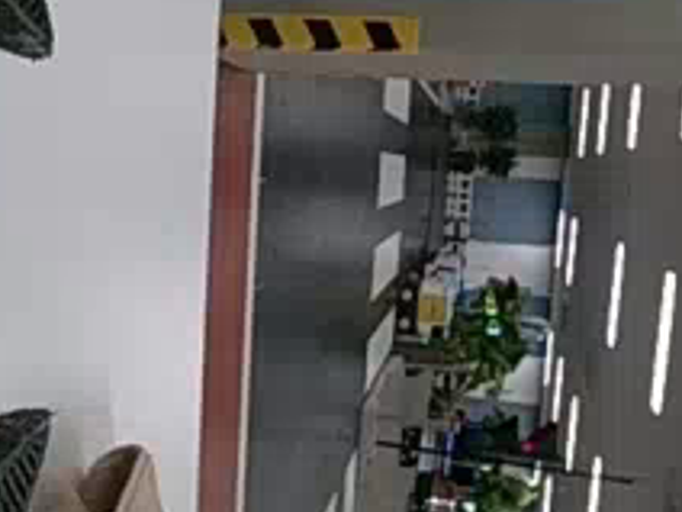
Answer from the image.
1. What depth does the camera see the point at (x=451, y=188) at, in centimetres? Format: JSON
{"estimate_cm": 1307.6}
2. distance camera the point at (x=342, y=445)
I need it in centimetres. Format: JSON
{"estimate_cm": 600.3}
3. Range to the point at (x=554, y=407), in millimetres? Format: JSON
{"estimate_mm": 11341}
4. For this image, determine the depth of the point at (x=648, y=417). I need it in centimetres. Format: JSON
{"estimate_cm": 653.7}
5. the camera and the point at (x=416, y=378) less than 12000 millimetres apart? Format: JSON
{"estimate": true}
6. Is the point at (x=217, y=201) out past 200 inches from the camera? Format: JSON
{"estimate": false}
